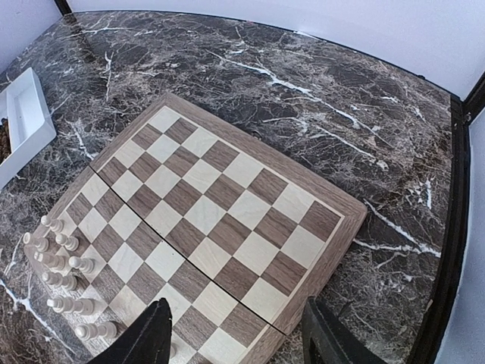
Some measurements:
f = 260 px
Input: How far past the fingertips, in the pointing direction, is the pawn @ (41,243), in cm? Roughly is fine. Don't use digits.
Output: twelve centimetres
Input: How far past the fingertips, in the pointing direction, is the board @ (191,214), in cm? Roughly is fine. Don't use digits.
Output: fifteen centimetres
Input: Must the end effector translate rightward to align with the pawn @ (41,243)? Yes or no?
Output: no
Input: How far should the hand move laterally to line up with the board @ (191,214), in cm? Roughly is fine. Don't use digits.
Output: left: four centimetres
